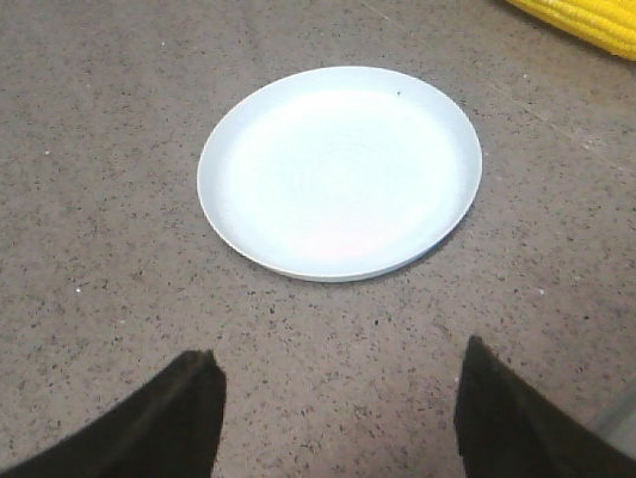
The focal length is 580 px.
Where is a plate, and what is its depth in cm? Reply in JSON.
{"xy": [338, 172], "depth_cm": 39.1}
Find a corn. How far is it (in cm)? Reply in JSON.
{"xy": [633, 29], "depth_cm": 41.3}
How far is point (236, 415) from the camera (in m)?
0.307
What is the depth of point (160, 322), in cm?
34.3
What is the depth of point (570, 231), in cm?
35.1
